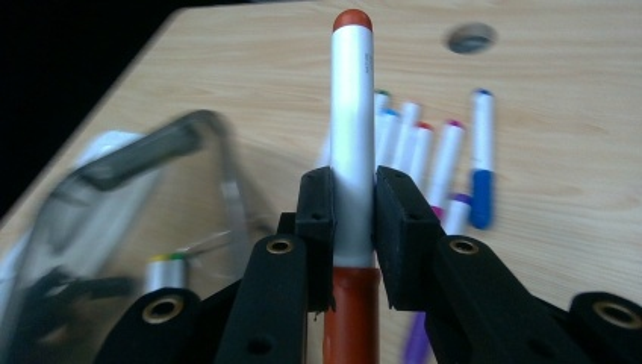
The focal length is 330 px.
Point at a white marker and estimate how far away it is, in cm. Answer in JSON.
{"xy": [353, 79], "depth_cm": 10.7}
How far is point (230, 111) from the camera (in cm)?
42.8
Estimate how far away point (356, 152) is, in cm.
10.0
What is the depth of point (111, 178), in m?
0.258
